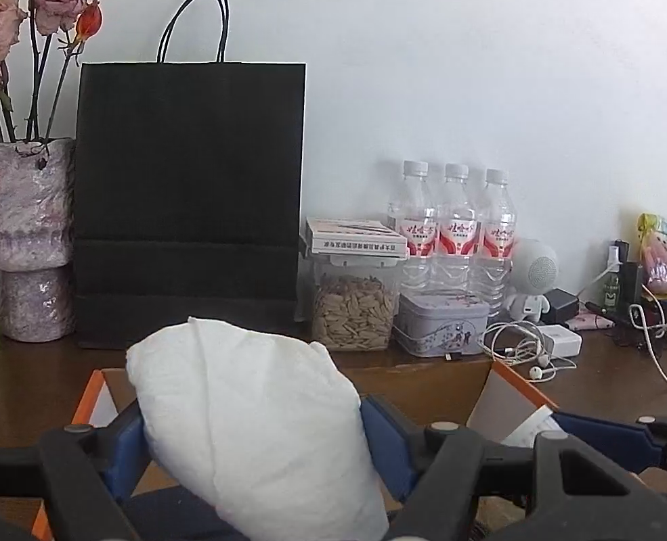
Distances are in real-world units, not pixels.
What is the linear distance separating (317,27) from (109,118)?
0.297 m

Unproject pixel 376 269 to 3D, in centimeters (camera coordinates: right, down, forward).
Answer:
(4.8, -0.1, 56.9)

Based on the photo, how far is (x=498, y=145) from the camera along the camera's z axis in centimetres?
70.3

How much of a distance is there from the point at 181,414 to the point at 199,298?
1.450 ft

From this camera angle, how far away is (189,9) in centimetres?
56.1

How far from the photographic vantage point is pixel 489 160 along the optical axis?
705mm

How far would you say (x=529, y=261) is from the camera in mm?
692

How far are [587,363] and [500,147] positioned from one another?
32.9 cm

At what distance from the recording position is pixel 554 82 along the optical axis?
69.9 centimetres

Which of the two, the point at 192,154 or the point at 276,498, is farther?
the point at 192,154

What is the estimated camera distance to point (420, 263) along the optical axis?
2.167 ft

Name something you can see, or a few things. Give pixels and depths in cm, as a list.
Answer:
- soft white packet [259,417]: 12.9 cm
- seed jar [353,302]: 58.2 cm
- tin [441,322]: 59.5 cm
- black paper bag [192,194]: 52.8 cm
- open cardboard box [513,410]: 38.2 cm

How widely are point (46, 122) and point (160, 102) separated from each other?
0.579 ft

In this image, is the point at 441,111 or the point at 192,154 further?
the point at 441,111

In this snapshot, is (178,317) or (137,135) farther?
(178,317)

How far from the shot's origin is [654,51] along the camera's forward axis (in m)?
0.727

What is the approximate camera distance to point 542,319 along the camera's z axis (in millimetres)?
738

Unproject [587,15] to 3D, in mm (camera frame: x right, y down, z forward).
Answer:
(435, -417, 685)
